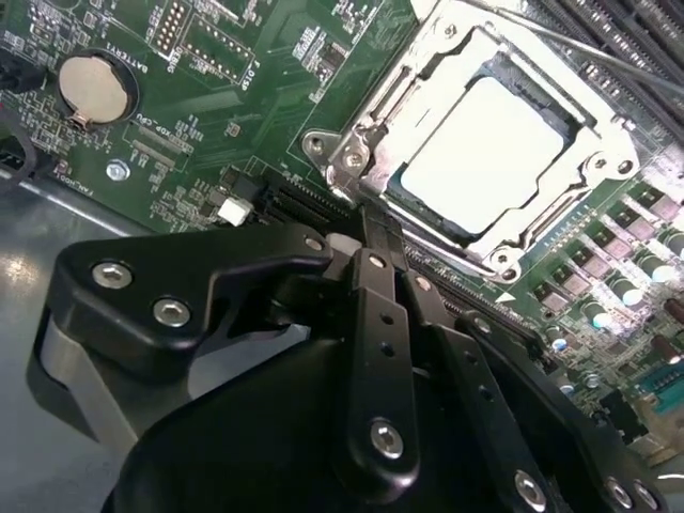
Query: The socket at x=487, y=145: more than 300 millimeters from the lens or not?
Result: no
Query: Which of the spot at x=125, y=37 or the spot at x=434, y=468 is the shorter distance from the camera?
Result: the spot at x=434, y=468
Query: Camera distance of the spot at x=555, y=157 (millimeters)?
Result: 143 millimeters
Query: How far from the camera would you say the spot at x=137, y=404 is (millimeters)?
Result: 67 millimeters
Query: Taking the spot at x=460, y=243 as the closer one, how much farther is the spot at x=550, y=319 (millimeters)?
Result: 27 millimeters
Query: Please report the distance between the lens and the spot at x=587, y=193. Report lengths in millimeters.
Result: 151 millimeters
Query: distance from the socket at x=487, y=145 to the spot at x=587, y=193 (millimeters)?
Result: 45 millimeters
Query: How far from the spot at x=434, y=468 is the spot at x=555, y=157 (millimeters)?
Result: 115 millimeters
